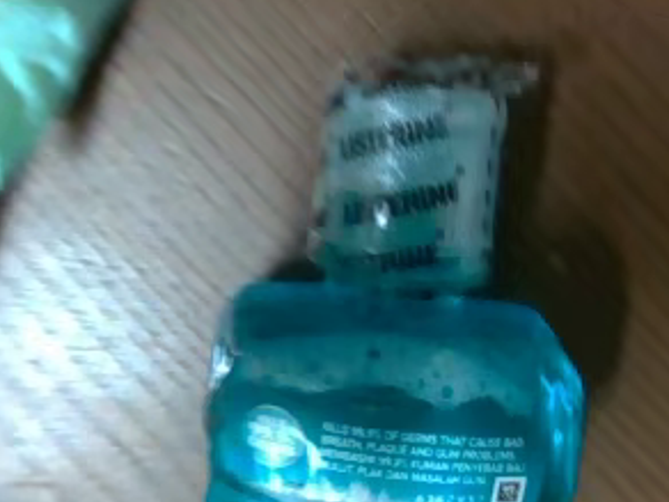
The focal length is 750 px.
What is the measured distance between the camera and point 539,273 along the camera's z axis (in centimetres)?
15.8

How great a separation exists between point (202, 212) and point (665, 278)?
0.322 feet

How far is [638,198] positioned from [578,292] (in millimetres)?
22

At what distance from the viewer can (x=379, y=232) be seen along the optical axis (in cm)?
13.2

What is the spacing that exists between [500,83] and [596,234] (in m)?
0.04

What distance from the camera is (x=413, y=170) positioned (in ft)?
0.42

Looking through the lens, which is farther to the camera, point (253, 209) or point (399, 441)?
point (253, 209)

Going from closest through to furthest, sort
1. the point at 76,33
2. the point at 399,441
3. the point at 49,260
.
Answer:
the point at 399,441 < the point at 76,33 < the point at 49,260

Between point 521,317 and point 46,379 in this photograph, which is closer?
point 521,317

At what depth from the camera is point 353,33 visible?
15.0 centimetres

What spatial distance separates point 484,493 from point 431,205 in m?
0.05

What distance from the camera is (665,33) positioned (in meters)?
0.15

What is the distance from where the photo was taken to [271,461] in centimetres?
12.5

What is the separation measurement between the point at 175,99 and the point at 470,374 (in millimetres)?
84

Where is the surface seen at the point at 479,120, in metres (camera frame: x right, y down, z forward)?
(0.025, -0.022, 0.130)

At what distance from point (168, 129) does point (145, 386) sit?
60 millimetres

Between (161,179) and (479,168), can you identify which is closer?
(479,168)

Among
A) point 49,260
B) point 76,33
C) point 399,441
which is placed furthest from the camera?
point 49,260

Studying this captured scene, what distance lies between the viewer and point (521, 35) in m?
0.15

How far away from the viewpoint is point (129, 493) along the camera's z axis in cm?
17.8

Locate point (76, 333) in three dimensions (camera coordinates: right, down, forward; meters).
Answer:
(-0.060, 0.019, 0.170)

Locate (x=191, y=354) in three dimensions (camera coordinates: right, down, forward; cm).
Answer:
(-3.3, 2.4, 16.8)

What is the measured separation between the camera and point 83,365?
17.1 centimetres
